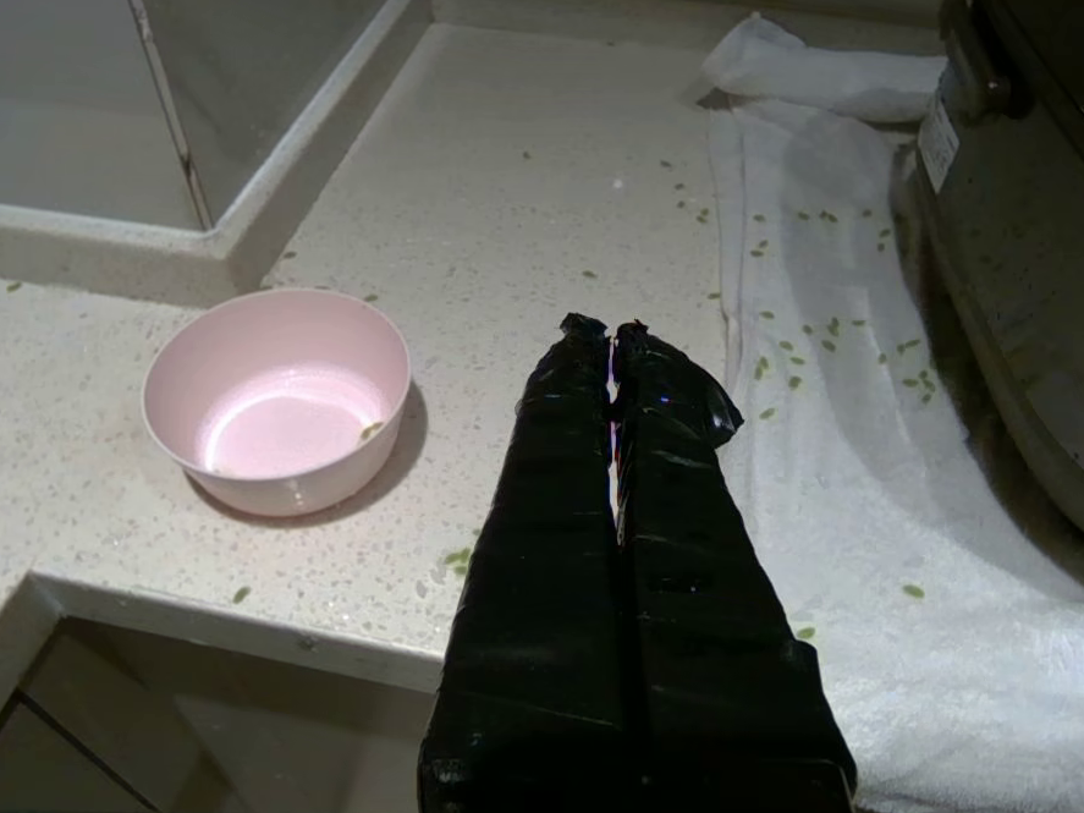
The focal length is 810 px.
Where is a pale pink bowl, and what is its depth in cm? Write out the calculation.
Position in the image: (276, 385)
Endpoints: (197, 483), (371, 308)
Size in the image = √((371 - 197)² + (483 - 308)²) = 247 px
Real size ≈ 11.7 cm
Depth = focal length × real size / size in the image = 810 × 11.7 / 247 = 38.4 cm
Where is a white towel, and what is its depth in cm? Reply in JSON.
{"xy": [1069, 693], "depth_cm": 32.9}
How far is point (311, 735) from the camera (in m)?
0.443
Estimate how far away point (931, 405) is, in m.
0.430
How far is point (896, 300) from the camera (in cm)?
48.5
